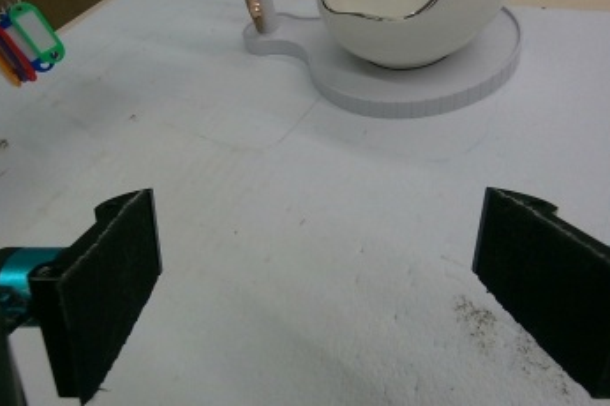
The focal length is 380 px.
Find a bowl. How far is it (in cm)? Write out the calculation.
Position in the image: (402, 23)
Edge pixels: (327, 25), (485, 25)
Apparent size = 485 - 327 = 158 px
Physical size ≈ 10.7 cm
Depth = focal length * physical size / apparent size = 380 * 10.7 / 158 = 25.7 cm
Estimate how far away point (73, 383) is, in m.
0.065
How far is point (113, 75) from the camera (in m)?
0.441
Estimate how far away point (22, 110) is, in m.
0.442
